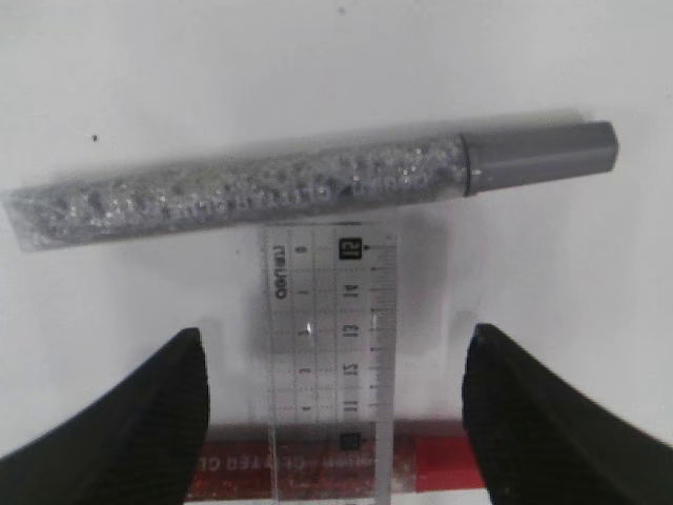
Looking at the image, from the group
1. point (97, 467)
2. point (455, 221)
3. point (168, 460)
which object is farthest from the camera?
point (455, 221)

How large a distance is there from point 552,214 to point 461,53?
0.04 meters

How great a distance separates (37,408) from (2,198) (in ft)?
0.19

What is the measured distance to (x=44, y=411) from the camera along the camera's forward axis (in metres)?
0.14

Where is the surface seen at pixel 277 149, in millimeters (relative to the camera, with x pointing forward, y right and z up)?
(116, -14, 19)

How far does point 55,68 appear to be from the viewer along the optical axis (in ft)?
0.35

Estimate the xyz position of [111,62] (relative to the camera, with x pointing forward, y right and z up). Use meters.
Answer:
(0.107, -0.047, 0.035)

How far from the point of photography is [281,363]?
0.395ft

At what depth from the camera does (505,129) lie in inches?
4.62

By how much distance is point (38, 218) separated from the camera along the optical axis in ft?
0.35

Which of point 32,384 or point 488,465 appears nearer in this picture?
point 488,465

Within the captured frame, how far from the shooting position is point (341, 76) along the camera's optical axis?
0.365ft

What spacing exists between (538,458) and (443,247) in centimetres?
5.5

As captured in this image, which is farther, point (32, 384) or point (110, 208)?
point (32, 384)

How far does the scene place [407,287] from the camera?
13.0 centimetres

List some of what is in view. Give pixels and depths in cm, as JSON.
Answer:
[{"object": "ruler", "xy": [331, 317], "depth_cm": 11.6}, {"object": "red glue stick", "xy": [317, 467], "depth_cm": 13.2}, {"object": "silver glue stick", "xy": [264, 189], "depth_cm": 10.7}]

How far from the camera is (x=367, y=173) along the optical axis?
0.11 m

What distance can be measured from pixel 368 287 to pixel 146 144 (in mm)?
58
